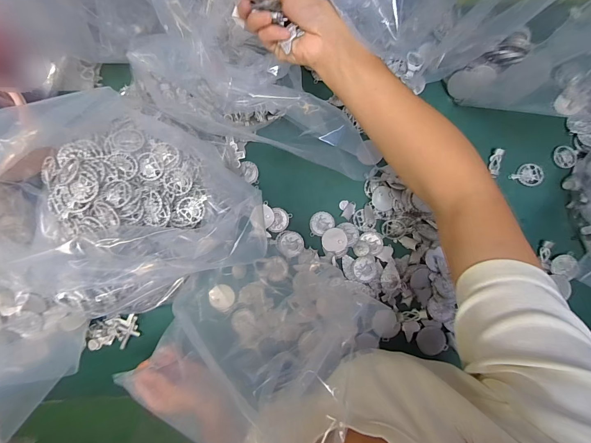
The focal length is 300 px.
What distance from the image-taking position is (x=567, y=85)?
45.6 cm

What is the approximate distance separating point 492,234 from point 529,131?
0.304 meters

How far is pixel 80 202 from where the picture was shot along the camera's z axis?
1.095ft

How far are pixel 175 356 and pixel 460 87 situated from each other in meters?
0.568

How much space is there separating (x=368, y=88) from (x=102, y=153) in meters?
0.316

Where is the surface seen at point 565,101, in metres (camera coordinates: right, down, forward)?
(0.422, -0.188, 0.463)

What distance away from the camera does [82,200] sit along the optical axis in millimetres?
333

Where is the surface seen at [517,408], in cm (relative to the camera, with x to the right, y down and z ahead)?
(13.9, 11.8, 18.8)

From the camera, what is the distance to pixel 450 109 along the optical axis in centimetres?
47.6

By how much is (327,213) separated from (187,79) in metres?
0.274

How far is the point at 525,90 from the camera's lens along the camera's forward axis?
45.0 centimetres

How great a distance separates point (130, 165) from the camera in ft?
1.184

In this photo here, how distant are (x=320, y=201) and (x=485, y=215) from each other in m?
0.239

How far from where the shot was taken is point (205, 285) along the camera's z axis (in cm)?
45.7

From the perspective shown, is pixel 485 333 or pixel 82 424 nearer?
pixel 485 333

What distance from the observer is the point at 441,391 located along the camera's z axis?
9.15 inches

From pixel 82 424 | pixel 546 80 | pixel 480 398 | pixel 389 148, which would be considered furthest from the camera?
pixel 82 424

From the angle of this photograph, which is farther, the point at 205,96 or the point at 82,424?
the point at 82,424

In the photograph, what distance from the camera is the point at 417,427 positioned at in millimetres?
222

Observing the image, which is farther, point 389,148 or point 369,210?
point 369,210

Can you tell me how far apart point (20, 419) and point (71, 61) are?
0.504 m

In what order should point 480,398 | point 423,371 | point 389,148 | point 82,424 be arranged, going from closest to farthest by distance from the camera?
point 480,398 < point 423,371 < point 389,148 < point 82,424

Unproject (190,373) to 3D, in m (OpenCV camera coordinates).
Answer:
(-0.140, 0.202, 0.402)
